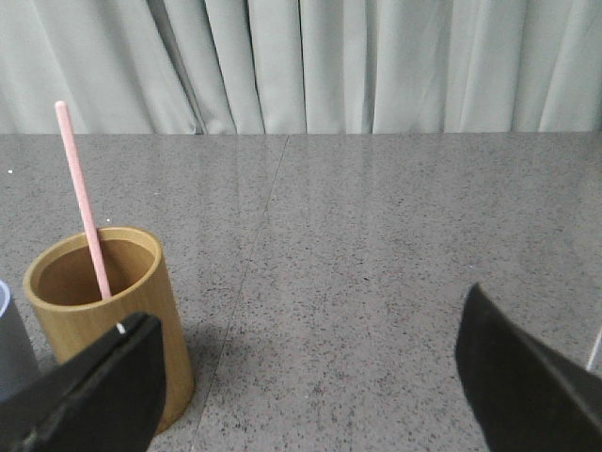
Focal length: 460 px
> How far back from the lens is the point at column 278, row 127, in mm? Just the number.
770
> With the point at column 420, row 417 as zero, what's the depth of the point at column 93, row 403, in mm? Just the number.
-251
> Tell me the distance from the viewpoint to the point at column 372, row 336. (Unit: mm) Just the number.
399
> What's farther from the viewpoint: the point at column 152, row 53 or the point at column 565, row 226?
point at column 152, row 53
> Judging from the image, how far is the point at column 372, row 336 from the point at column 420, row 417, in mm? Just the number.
80
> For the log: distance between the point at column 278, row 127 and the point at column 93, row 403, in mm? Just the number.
709
